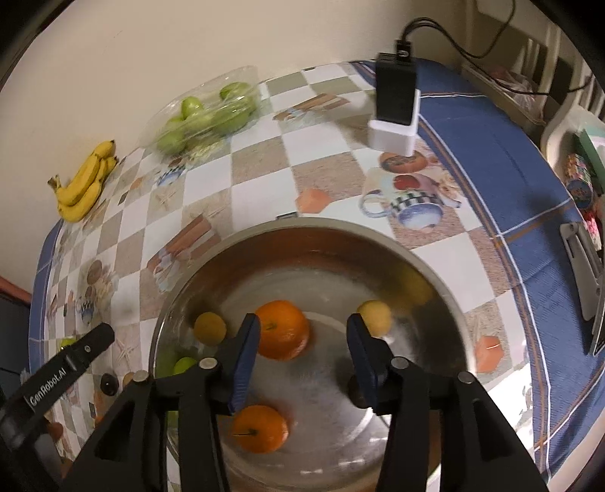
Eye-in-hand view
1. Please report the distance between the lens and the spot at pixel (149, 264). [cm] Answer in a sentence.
From the lens, the spot at pixel (149, 264) is about 22.6 cm away.
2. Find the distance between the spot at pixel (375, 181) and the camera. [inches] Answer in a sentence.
Measured from the camera, the spot at pixel (375, 181) is 7.9 in away.
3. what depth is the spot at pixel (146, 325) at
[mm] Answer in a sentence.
The distance between the lens and the spot at pixel (146, 325) is 199 mm.
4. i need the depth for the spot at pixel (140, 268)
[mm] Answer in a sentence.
The spot at pixel (140, 268) is at a depth of 228 mm.
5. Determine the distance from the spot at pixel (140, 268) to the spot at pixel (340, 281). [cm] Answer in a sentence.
The spot at pixel (340, 281) lies at a distance from the spot at pixel (140, 268) of about 22.9 cm.
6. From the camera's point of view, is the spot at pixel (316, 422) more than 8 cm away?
yes
